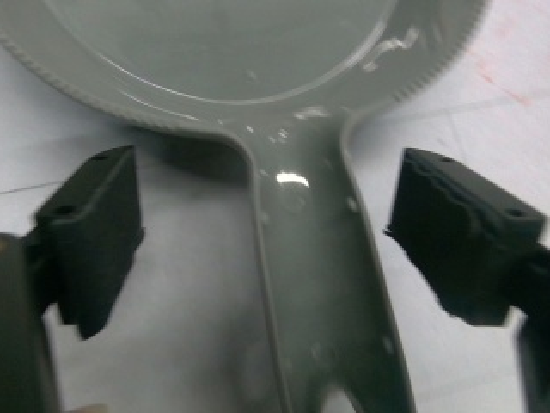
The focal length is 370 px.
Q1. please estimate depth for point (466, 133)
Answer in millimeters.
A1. 144mm.

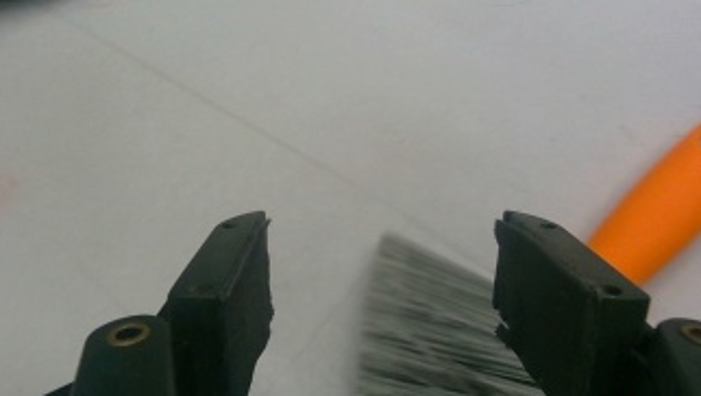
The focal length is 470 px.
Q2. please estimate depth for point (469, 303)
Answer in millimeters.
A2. 161mm.

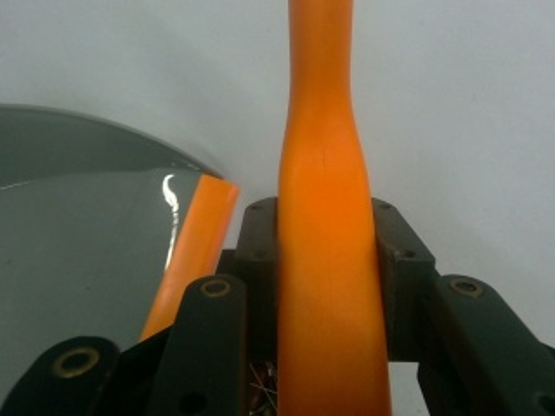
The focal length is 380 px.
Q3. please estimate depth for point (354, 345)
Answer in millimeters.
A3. 72mm.

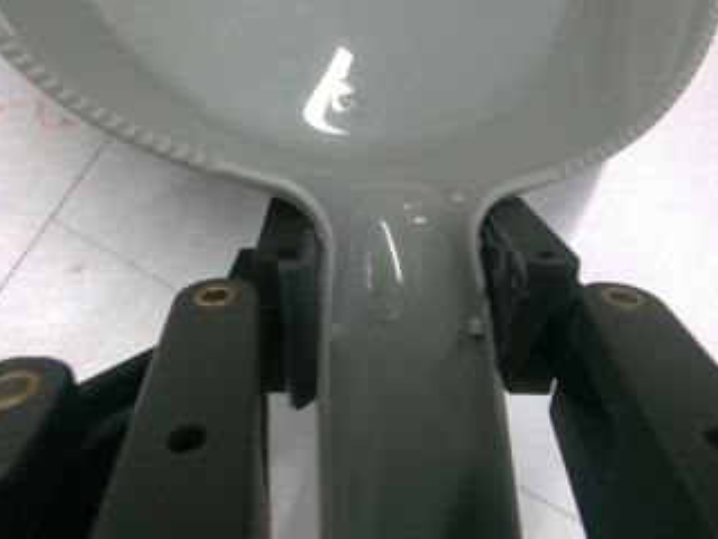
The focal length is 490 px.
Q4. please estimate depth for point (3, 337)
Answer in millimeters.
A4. 106mm.

